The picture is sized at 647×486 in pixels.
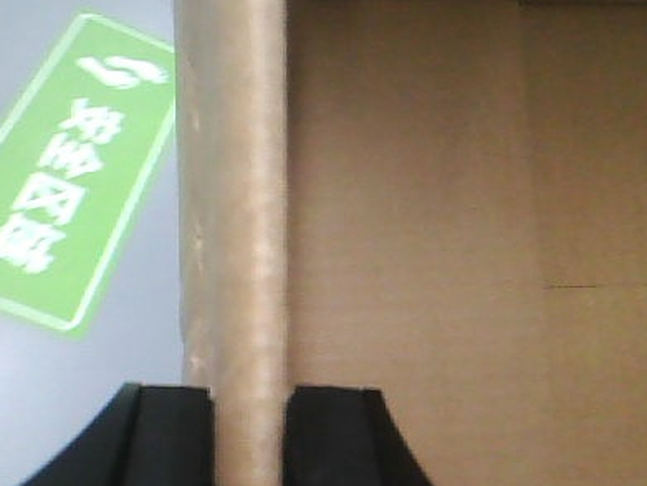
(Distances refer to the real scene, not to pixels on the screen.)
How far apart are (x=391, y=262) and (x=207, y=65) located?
204 mm

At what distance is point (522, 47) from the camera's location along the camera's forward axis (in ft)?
1.246

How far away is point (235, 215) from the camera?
0.115m

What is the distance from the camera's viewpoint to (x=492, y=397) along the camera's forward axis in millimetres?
328

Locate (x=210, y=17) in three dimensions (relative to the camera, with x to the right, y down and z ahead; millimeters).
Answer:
(-18, -35, 127)

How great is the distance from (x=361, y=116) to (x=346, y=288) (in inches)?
2.87

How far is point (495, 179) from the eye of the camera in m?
0.360

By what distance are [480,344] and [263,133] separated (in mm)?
232

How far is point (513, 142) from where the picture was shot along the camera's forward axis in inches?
14.64

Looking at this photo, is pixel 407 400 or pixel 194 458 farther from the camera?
pixel 407 400

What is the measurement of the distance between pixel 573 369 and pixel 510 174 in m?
0.086

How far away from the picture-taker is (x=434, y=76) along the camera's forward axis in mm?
353

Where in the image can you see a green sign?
(47, 172)

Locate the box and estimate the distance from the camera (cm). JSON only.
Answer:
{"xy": [449, 238], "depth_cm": 33.5}

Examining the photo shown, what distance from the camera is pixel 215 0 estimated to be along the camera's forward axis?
12.3 centimetres

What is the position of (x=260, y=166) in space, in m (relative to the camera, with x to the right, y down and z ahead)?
(-0.009, -0.011, 0.115)

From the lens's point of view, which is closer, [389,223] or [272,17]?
[272,17]

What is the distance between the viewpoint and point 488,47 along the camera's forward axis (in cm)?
37.0
